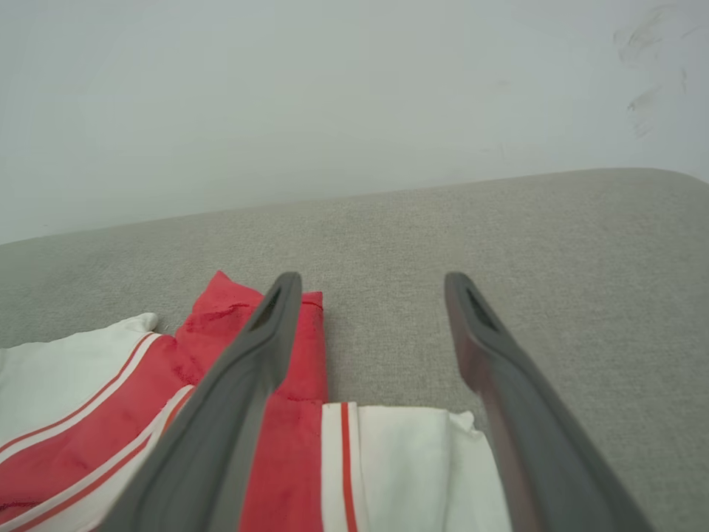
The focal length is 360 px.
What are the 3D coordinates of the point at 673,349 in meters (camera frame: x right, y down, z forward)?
(0.197, 0.052, 0.209)

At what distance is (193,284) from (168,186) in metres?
0.408

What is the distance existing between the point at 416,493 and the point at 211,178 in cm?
62.2

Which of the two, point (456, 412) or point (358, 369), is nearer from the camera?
point (456, 412)

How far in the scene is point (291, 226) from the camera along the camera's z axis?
407mm

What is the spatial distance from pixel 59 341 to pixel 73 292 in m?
0.081

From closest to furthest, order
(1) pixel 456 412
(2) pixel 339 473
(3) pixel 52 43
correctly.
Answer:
(2) pixel 339 473
(1) pixel 456 412
(3) pixel 52 43

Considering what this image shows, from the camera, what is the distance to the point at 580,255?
28.8 cm

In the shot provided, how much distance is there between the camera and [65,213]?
72.6 cm

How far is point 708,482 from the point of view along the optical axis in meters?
0.156

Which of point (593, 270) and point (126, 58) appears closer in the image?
point (593, 270)

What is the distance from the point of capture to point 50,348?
30.3 centimetres

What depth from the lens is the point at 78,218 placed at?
0.729 meters

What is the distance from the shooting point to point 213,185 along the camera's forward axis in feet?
2.150

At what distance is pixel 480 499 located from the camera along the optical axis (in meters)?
0.165

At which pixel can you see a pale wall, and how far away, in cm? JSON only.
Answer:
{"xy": [340, 97], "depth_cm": 54.5}

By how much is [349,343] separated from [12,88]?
738 millimetres

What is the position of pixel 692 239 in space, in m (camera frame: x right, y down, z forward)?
(0.289, -0.022, 0.287)
